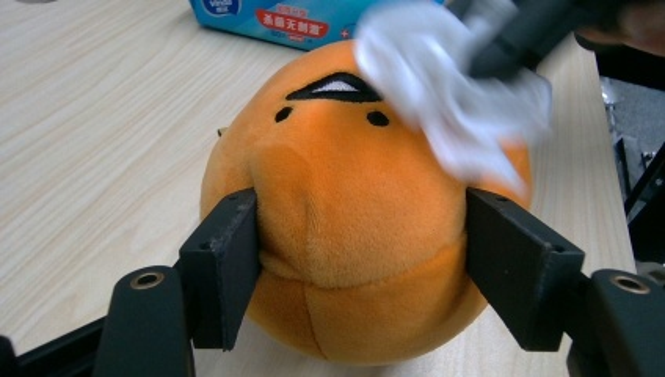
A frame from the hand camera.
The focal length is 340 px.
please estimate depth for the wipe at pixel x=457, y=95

Estimated at 8.9 cm.

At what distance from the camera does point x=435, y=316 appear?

Roughly 8.5 cm from the viewpoint.

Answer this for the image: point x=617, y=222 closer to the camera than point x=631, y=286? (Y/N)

N

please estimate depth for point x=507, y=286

Close to 7.4 cm.

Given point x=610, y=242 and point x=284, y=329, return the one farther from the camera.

Point x=610, y=242 is further.

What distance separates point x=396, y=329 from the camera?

Approximately 8.2 cm.

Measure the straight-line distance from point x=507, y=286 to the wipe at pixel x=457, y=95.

Approximately 4.8 cm.

